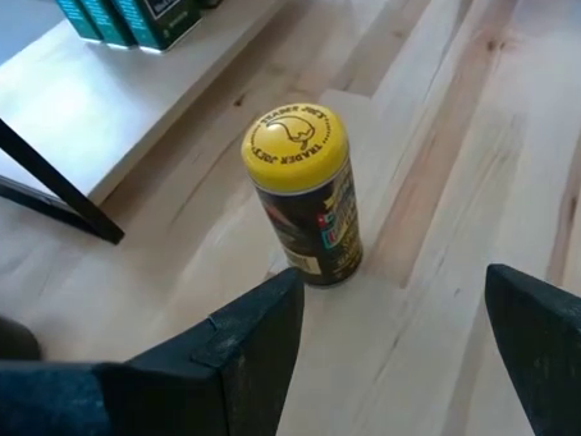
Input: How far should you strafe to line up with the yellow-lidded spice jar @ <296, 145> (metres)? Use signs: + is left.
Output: 0.035
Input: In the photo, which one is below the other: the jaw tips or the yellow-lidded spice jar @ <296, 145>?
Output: the jaw tips
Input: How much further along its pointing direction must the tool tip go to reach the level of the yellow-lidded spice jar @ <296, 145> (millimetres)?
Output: 84
